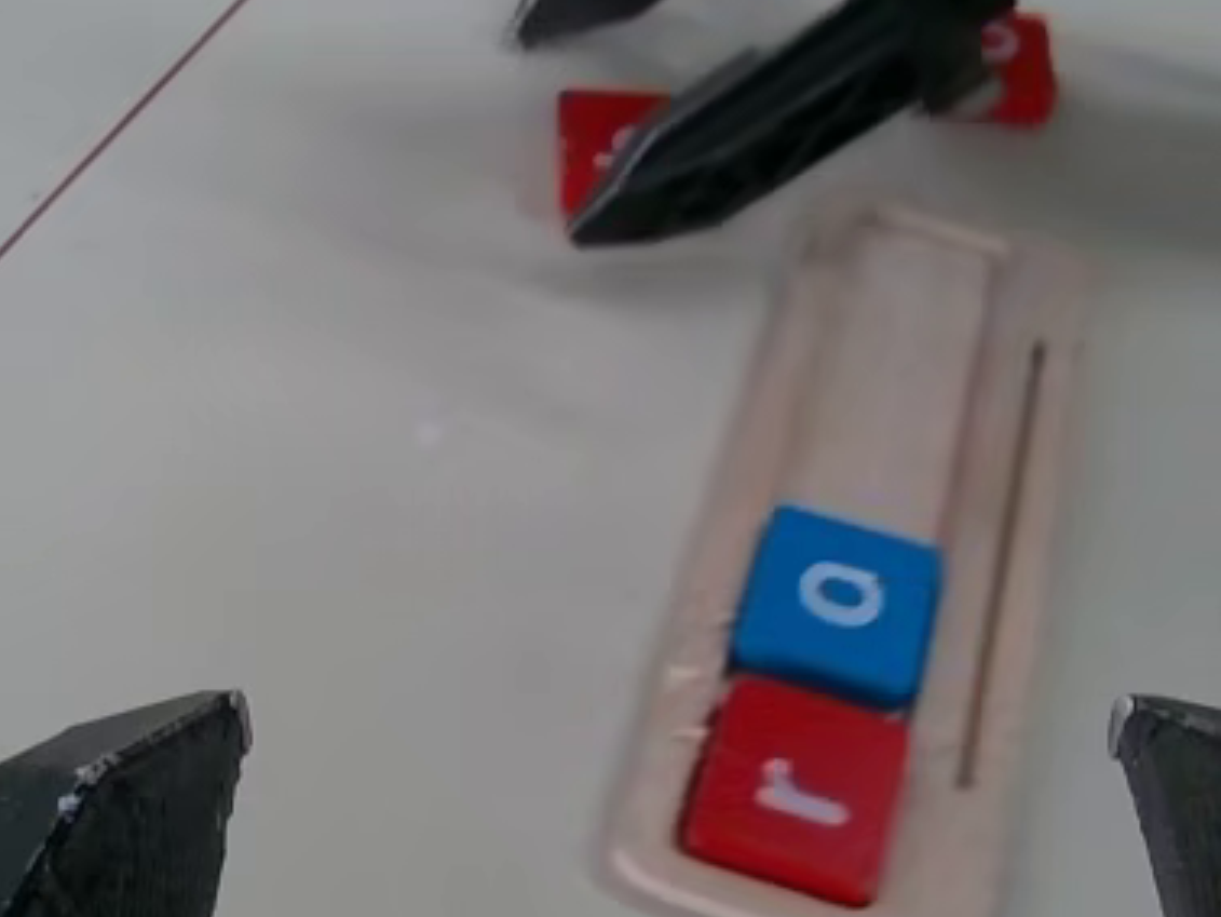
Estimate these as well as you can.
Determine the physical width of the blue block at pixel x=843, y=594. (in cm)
Approximately 3.0 centimeters.

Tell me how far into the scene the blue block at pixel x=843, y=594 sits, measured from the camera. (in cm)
I'd estimate 20.9 centimeters.

